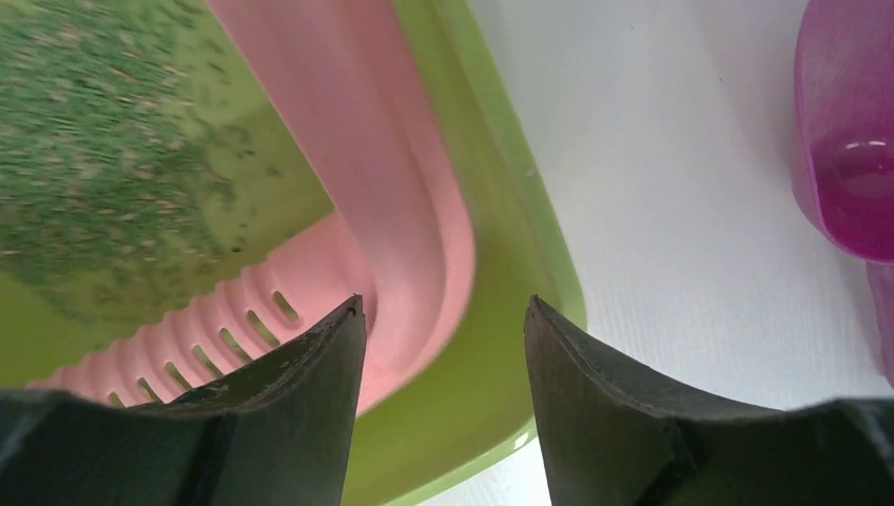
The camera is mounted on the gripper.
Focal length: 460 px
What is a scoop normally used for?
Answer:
It is used for picking up and moving or measuring loose material.
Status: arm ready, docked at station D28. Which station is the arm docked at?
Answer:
The arm is docked at station D28.
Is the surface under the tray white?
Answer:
Yes, the surface under the tray is white.
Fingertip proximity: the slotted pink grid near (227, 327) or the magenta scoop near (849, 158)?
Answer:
That's the slotted pink grid.
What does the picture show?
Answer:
A gripper's two dark fingers are above a green tray holding a pink slotted object, with a purple scoop to the right on a white surface.
